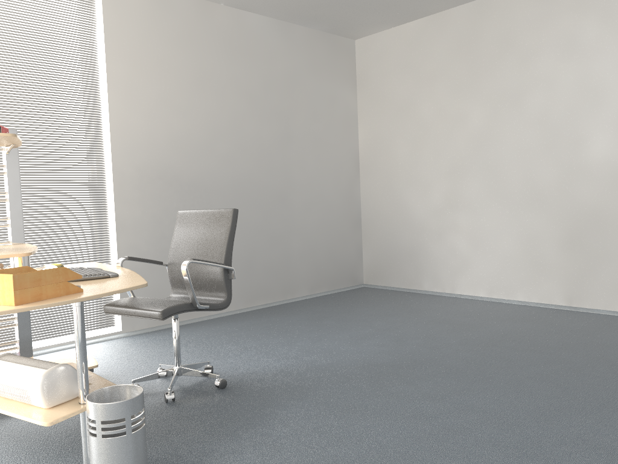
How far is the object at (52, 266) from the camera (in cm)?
321.0
